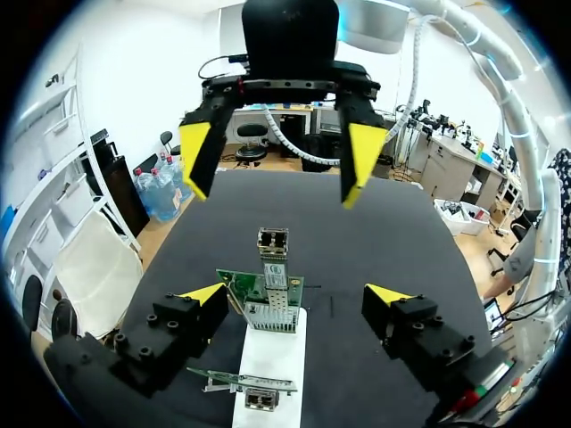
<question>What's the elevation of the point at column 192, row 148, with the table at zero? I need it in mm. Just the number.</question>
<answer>234</answer>
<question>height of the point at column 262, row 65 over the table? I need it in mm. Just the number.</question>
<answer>282</answer>
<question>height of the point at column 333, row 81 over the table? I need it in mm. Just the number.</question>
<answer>270</answer>
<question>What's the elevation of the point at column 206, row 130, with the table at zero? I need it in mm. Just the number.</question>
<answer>241</answer>
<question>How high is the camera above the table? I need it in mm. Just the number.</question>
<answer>264</answer>
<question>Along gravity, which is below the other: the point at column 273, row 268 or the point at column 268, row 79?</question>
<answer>point at column 273, row 268</answer>
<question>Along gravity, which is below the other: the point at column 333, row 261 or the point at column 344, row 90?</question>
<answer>point at column 333, row 261</answer>
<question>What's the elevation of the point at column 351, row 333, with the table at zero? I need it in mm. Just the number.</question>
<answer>0</answer>
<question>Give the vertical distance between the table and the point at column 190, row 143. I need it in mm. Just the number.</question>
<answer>236</answer>
